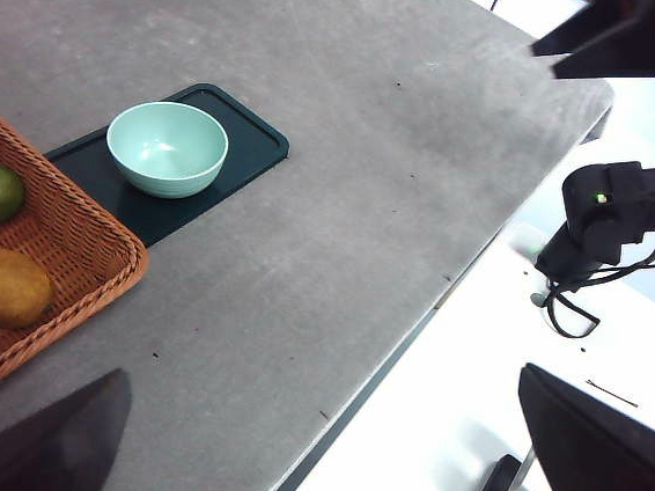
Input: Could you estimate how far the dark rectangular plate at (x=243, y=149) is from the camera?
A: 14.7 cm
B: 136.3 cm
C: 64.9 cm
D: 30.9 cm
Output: C
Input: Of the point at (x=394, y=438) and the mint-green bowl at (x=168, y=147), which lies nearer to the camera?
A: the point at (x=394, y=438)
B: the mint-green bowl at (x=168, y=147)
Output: A
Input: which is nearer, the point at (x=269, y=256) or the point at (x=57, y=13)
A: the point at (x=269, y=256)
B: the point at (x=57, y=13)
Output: A
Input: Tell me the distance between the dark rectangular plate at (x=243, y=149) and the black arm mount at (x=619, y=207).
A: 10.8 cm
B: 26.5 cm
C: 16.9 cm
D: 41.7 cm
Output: D
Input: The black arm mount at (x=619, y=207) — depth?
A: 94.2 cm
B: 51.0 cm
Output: B
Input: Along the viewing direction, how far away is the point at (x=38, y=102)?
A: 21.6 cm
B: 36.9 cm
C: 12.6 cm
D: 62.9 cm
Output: D
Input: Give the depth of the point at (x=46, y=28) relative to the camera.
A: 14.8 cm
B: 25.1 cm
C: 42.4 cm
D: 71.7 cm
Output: D
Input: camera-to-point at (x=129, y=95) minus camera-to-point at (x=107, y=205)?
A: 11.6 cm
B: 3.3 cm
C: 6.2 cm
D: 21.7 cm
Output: A
